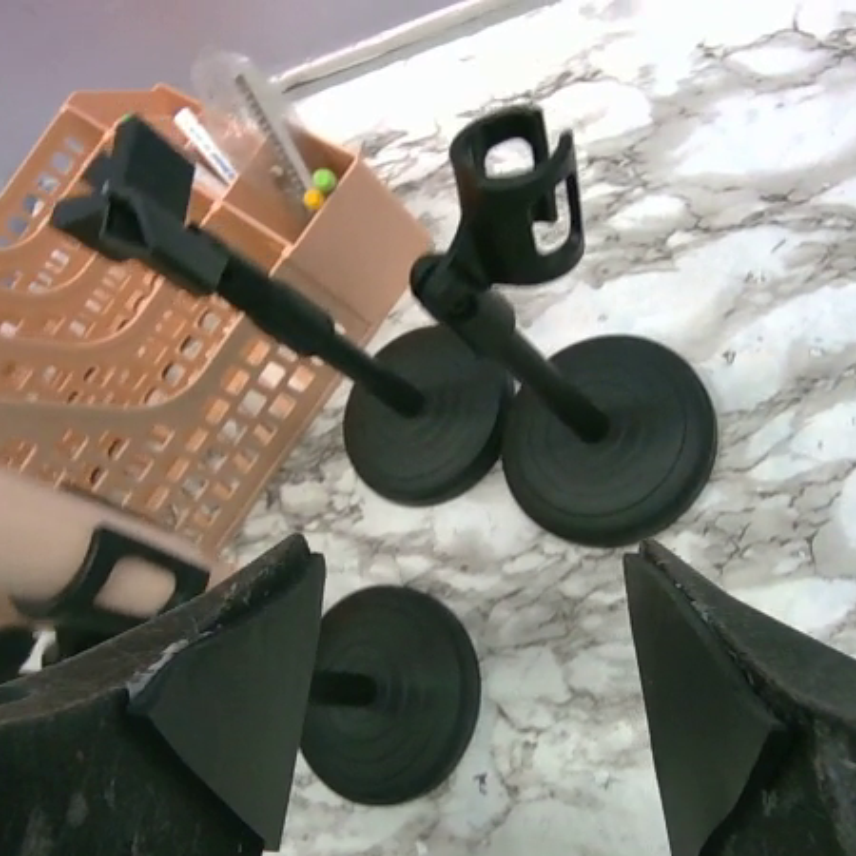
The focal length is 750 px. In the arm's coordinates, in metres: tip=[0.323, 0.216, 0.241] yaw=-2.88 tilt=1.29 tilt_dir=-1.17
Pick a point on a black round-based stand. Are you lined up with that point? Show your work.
Black round-based stand: pixel (394, 699)
Where the gripper would land if lowered straight down: (708, 673)
Gap right in the picture ≈ -0.152 m
Gap up in the picture ≈ -0.005 m
Picture right, in the arm's axes = (cos(yaw), sin(yaw)) = (cos(-2.88), sin(-2.88)) = (-0.966, -0.259)
Picture up, in the arm's axes = (-sin(yaw), cos(yaw)) = (0.259, -0.966)
Move = gap right × picture right + gap up × picture up = -0.152 × (-0.966, -0.259) + (-0.005) × (0.259, -0.966) = (0.146, 0.044) m
Target = tip + move = (0.323, 0.216) + (0.146, 0.044) = (0.469, 0.260) m
Length of the move = √(0.146² + 0.044²) = 0.152 m
Lined up (within 0.02 m)? 0.152 ≥ 0.02, so no
